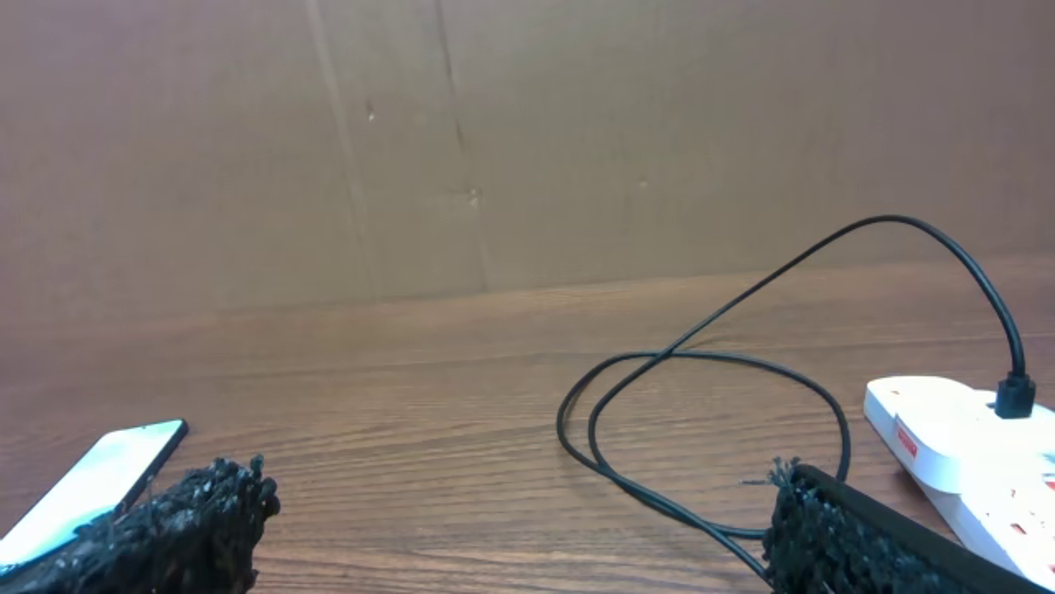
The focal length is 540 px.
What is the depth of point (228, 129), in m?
0.614
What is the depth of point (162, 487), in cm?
40.4
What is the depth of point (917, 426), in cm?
28.2
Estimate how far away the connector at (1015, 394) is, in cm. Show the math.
Actual span ~ 2.1 cm
Edge pixels: (1015, 375), (1015, 418)
Span in pixels = 418 - 375 = 43 px
Distance from the camera = focal length * actual span / span in pixels = 540 * 2.1 / 43 = 26.4 cm
